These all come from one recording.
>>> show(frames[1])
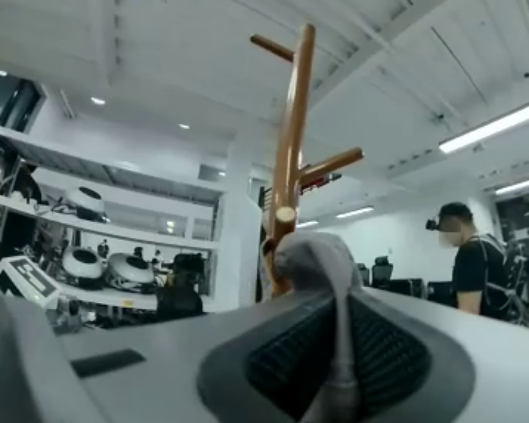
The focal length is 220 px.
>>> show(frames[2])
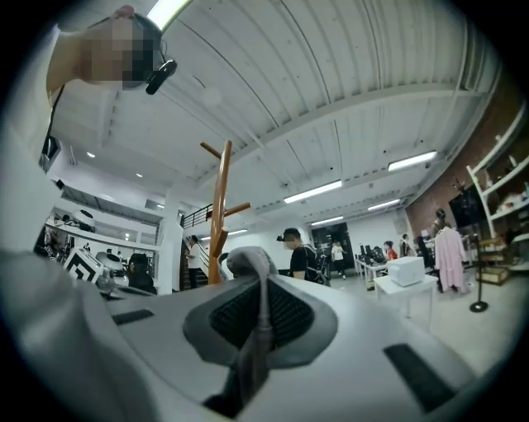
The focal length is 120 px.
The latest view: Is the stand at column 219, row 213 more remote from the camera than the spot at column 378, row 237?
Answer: No
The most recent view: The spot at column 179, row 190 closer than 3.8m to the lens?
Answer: Yes
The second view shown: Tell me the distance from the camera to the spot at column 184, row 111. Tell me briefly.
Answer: That's 1.08m.
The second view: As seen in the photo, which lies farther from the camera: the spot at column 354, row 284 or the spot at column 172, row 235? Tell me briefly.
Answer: It's the spot at column 354, row 284.
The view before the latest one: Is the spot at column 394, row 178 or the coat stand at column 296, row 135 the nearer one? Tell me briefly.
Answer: I'd say the coat stand at column 296, row 135.
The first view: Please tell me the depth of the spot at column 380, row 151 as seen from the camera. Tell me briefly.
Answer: The depth is 2.73m.
